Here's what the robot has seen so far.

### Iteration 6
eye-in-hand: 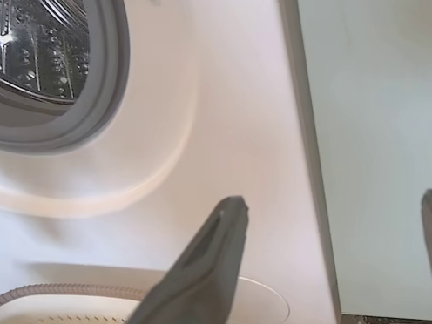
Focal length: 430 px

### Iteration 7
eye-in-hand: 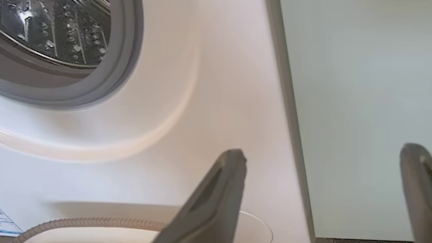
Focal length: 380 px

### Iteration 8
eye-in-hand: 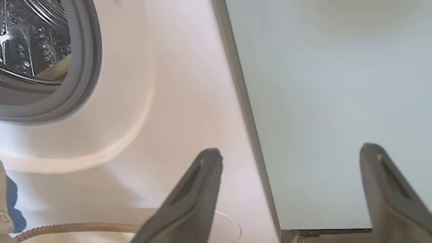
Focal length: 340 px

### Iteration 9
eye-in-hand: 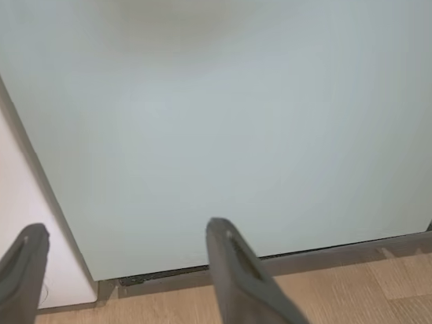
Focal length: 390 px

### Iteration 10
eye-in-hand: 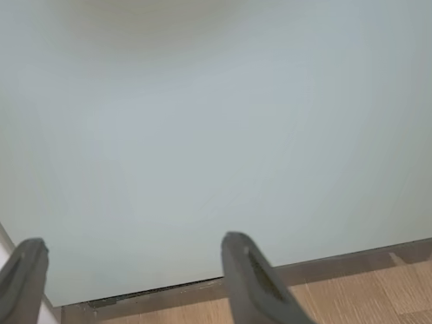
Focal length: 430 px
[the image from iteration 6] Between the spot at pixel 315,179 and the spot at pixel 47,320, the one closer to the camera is the spot at pixel 315,179.
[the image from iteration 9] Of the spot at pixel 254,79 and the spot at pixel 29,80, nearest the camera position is the spot at pixel 29,80.
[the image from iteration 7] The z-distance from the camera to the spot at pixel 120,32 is 44 cm.
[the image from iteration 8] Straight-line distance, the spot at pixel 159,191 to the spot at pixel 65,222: 23 cm.
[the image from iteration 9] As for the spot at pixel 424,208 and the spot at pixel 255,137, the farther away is the spot at pixel 424,208.
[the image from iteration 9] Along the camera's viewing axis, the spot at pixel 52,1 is 25 cm out.
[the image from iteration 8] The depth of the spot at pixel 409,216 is 7 cm.
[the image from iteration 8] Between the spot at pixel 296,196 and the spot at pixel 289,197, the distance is 1 cm.
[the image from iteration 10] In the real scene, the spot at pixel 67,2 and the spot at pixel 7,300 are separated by 19 cm, point to point.
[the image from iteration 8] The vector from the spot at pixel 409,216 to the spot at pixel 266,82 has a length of 30 cm.
